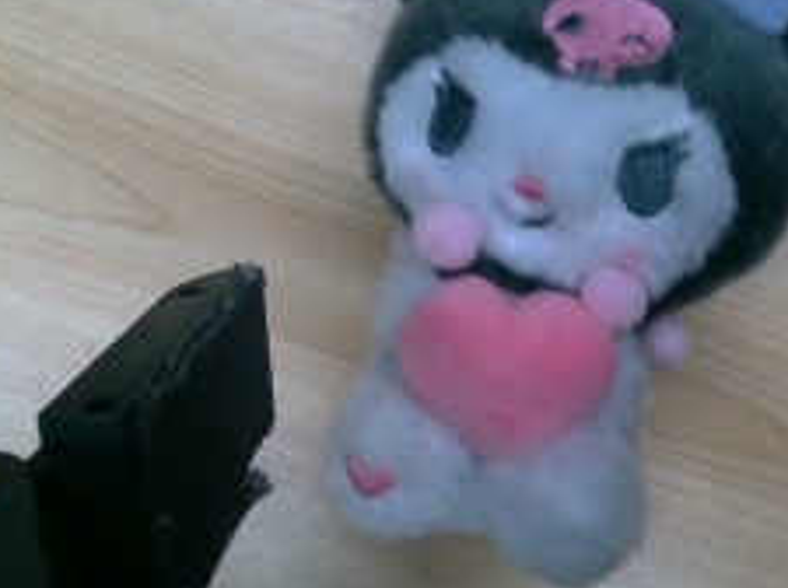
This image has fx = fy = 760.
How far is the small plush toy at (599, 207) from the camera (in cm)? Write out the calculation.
Real size ≈ 6.4 cm
Opposite edges: (371, 87), (737, 279)
Apparent size = √((737 - 371)² + (279 - 87)²) = 413 px
Distance from the camera = focal length · real size / apparent size = 760 · 6.4 / 413 = 11.8 cm
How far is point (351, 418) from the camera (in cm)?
11.9
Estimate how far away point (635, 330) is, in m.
0.117
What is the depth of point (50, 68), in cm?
15.3
